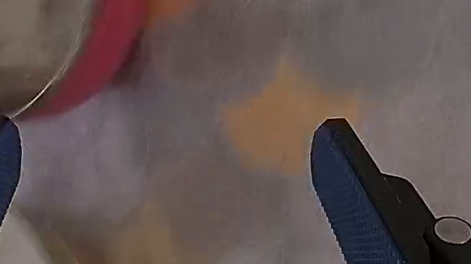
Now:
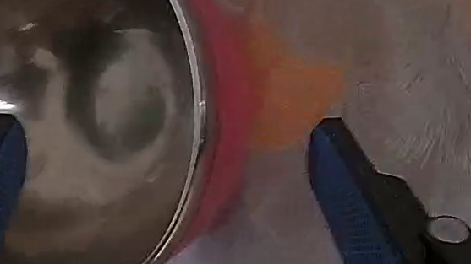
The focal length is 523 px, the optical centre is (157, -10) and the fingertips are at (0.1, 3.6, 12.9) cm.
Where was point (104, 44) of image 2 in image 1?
out of view
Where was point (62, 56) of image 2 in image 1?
out of view
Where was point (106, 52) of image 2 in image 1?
out of view
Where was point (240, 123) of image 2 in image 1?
out of view
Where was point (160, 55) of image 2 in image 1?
out of view
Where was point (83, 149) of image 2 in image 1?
[33, 28]
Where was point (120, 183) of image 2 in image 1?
[57, 47]
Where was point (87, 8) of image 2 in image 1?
out of view
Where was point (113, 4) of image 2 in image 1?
out of view
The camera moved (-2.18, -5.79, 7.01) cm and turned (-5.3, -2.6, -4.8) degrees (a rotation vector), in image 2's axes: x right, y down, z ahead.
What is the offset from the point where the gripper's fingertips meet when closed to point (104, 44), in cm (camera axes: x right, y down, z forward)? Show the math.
In image 1: out of view, so can't triangulate
Depth: about 18.4 cm
Right of the camera = (x - centre x) * depth / focal length = (104 - 157) * 18.4 / 523 = -1.9 cm
Down from the camera = (y - centre y) * depth / focal length = (44 - (-10)) * 18.4 / 523 = 1.9 cm
From the fingertips = (right, down, depth) - fingertips = (-1.9, 1.9, 18.4) - (0.1, 3.6, 12.9) = (-2.0, -1.7, 5.5) cm
Is that point where the fingertips would close? no
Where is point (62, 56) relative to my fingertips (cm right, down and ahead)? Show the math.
In image 1: out of view, so can't triangulate
Depth: about 18.4 cm
Right of the camera = (x - centre x) * depth / focal length = (62 - 157) * 18.4 / 523 = -3.3 cm
Down from the camera = (y - centre y) * depth / focal length = (56 - (-10)) * 18.4 / 523 = 2.3 cm
From the fingertips = (right, down, depth) - fingertips = (-3.3, 2.3, 18.4) - (0.1, 3.6, 12.9) = (-3.4, -1.3, 5.5) cm
Is that point where the fingertips would close? no
